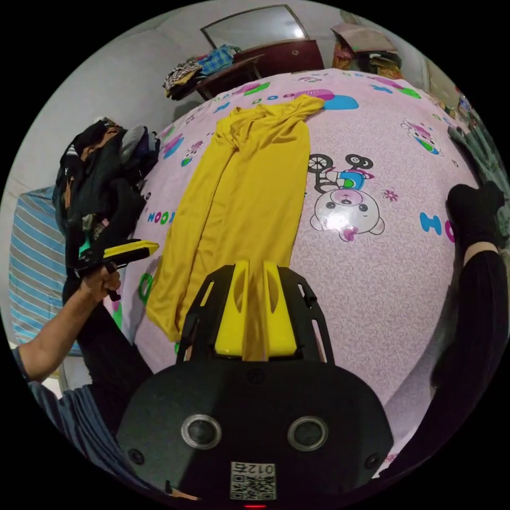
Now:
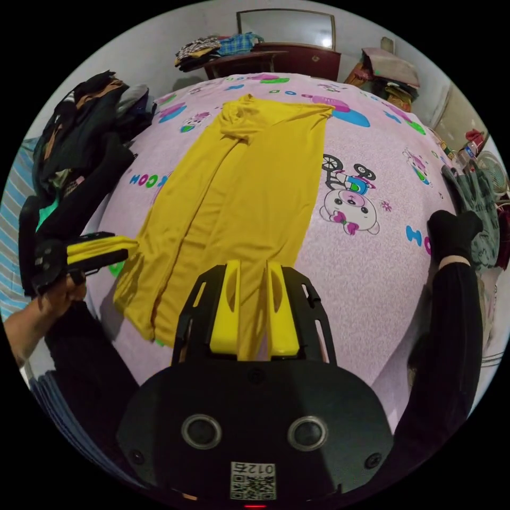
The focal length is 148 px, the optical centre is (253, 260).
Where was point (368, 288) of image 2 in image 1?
[376, 301]
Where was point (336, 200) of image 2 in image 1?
[328, 204]
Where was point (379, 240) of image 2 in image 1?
[385, 240]
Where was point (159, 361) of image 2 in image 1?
hidden
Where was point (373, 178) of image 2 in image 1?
[370, 166]
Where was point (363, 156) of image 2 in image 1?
[355, 144]
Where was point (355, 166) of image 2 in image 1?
[347, 157]
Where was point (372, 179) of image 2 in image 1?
[368, 168]
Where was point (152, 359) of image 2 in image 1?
hidden
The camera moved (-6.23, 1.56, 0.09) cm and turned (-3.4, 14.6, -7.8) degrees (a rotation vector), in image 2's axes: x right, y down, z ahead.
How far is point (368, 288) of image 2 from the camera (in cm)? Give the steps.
Match in image 1: (376, 301)
Lens distortion: too large to triangulate
Depth by eye ~ 16.7 cm
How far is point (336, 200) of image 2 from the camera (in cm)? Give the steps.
Match in image 1: (328, 204)
Lens distortion: too large to triangulate
Depth by eye ~ 19.6 cm
